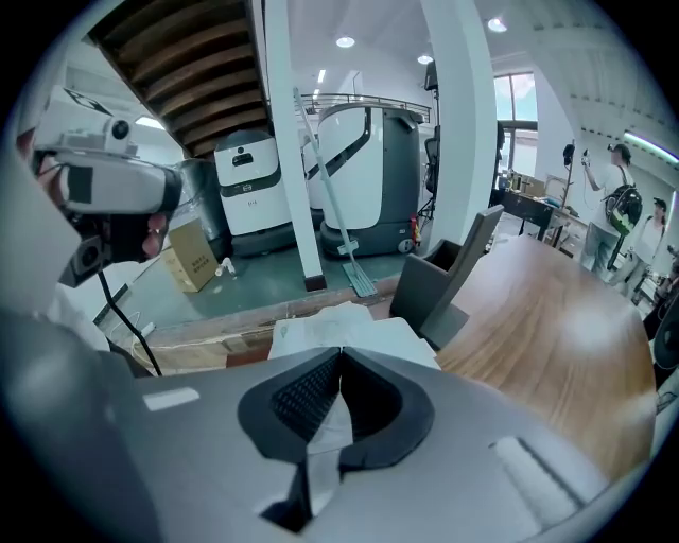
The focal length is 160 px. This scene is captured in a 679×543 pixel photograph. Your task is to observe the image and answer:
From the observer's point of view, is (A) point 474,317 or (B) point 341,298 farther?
(B) point 341,298

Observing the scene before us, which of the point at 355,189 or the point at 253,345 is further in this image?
the point at 355,189

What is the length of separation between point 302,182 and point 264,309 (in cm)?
68.4

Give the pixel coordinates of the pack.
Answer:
(361, 329)

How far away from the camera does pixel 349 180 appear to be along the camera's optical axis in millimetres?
893

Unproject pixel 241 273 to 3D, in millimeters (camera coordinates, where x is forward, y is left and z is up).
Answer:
(1139, 788, -31)

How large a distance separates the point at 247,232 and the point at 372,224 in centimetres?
103.4

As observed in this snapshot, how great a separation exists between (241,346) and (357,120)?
1389 millimetres

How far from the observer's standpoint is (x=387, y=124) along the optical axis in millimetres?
730

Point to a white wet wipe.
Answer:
(329, 424)

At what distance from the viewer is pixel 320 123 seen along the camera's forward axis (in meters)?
0.785

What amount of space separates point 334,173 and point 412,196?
0.532 metres

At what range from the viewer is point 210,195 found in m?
1.131

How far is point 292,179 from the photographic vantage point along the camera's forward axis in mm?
607

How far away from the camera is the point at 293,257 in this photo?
126.8 centimetres

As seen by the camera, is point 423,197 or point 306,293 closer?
point 306,293

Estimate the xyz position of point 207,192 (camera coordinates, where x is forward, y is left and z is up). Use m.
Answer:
(1.109, 1.207, 0.691)

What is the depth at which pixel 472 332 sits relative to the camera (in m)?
0.176

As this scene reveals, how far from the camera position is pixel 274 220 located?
4.155ft
